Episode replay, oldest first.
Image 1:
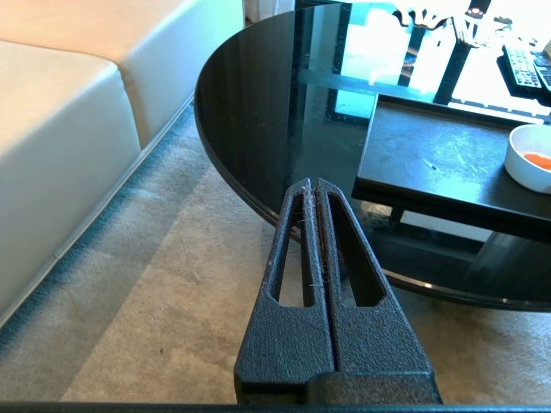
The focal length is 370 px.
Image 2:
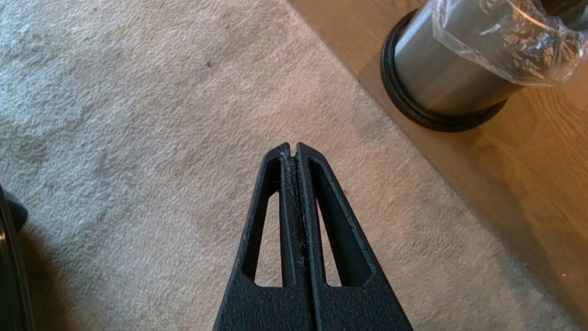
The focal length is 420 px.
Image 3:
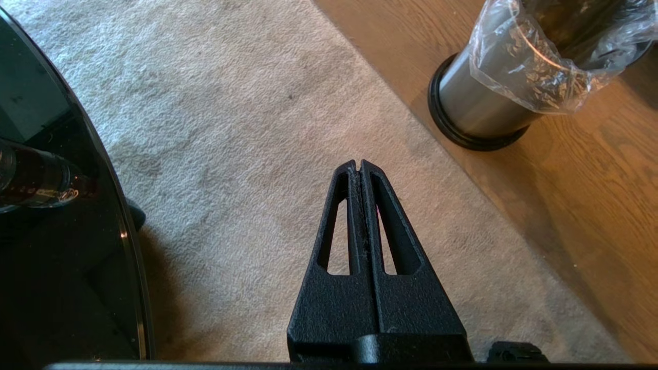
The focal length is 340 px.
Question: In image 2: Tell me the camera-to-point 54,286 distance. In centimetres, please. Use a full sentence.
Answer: Measured from the camera, point 54,286 is 62.3 centimetres away.

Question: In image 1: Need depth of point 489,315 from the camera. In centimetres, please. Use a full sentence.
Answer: The range from the camera to point 489,315 is 87.5 centimetres.

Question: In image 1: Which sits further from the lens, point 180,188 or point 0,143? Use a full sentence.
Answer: Between point 0,143 and point 180,188, the object deeper in the scene is point 180,188.

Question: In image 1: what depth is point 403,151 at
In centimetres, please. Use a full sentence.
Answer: The depth of point 403,151 is 59.4 centimetres.

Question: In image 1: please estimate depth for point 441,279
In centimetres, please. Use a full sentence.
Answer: Measured from the camera, point 441,279 is 43.7 centimetres away.

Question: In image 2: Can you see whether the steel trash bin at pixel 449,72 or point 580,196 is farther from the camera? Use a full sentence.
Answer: Comparing point 580,196 and the steel trash bin at pixel 449,72, the more distant object is point 580,196.

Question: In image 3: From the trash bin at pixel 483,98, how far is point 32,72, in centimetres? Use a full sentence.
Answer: The segment joining the trash bin at pixel 483,98 and point 32,72 has a length of 59.9 centimetres.

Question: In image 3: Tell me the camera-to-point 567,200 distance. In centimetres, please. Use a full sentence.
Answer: From where the picture was taken, point 567,200 is about 70.4 centimetres away.

